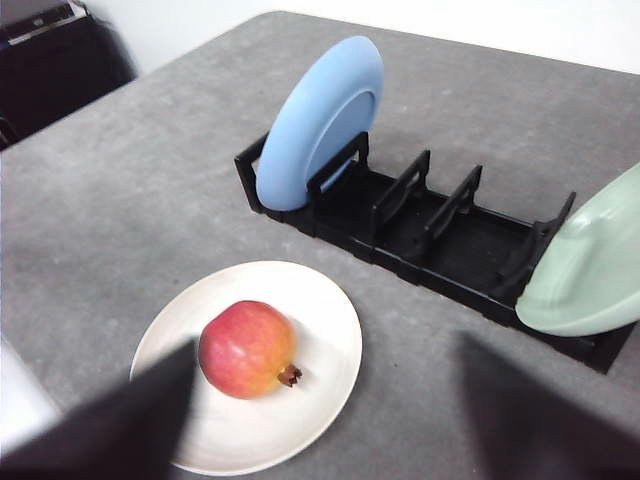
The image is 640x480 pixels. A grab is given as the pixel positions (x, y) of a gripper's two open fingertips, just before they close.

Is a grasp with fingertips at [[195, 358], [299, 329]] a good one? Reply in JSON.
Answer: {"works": true}

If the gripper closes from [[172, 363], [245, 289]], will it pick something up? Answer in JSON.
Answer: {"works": false, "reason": "slips"}

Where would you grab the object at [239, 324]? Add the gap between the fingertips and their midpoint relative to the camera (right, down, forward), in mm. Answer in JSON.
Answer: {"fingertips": [[199, 378], [296, 324]], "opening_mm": 90, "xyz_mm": [-66, 94, 380]}

